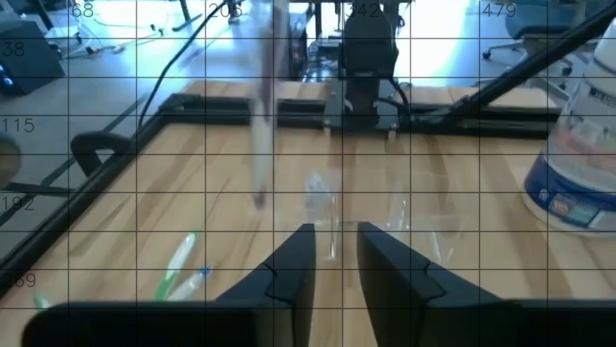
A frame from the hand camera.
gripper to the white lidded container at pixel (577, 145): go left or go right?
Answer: right
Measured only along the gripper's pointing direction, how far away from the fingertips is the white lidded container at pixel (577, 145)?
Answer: about 202 mm
